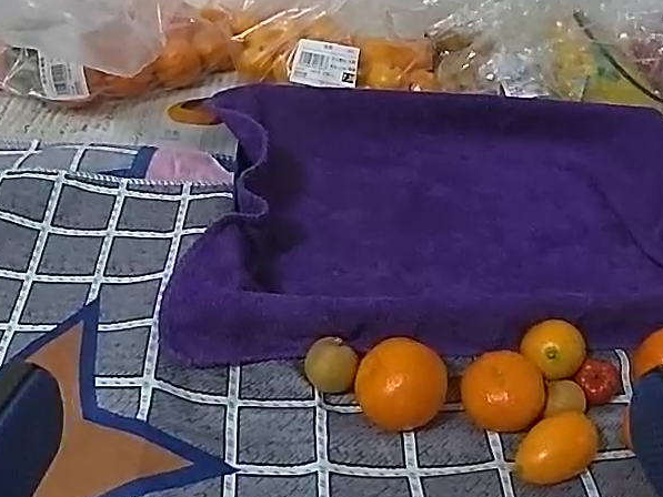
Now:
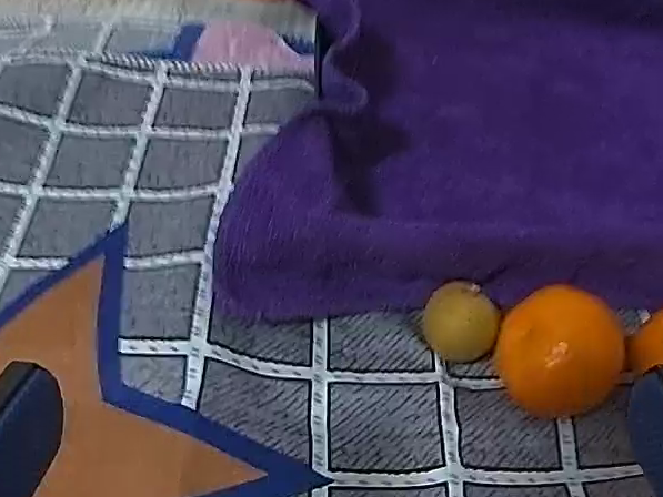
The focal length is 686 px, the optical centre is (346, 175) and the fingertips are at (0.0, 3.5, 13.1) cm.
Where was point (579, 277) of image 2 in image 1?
[419, 332]
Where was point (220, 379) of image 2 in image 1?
[163, 403]
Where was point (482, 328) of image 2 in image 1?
[343, 368]
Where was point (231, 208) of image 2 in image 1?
[170, 288]
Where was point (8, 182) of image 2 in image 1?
[10, 269]
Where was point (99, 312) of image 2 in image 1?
[80, 359]
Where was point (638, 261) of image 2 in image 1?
[461, 319]
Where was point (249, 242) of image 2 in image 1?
[181, 311]
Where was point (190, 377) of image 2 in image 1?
[142, 401]
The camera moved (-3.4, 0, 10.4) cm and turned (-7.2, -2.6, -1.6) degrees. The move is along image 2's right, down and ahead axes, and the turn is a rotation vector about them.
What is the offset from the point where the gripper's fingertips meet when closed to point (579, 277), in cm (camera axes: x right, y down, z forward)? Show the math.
Match in image 1: (419, 332)
Lens distortion: too large to triangulate
Depth ≈ 23.6 cm
Right of the camera ≈ 8.4 cm
Down from the camera ≈ 3.7 cm
From the fingertips = (right, down, depth) − fingertips = (8.4, 3.7, 23.6) − (0.0, 3.5, 13.1) = (8.4, 0.2, 10.5) cm
Between the fingers? no
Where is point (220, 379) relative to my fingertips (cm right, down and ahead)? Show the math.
Match in image 1: (163, 403)
Lens distortion: too large to triangulate
Depth ≈ 20.7 cm
Right of the camera ≈ -4.0 cm
Down from the camera ≈ 6.5 cm
From the fingertips = (right, down, depth) − fingertips = (-4.0, 6.5, 20.7) − (0.0, 3.5, 13.1) = (-4.0, 3.0, 7.6) cm
Between the fingers? no
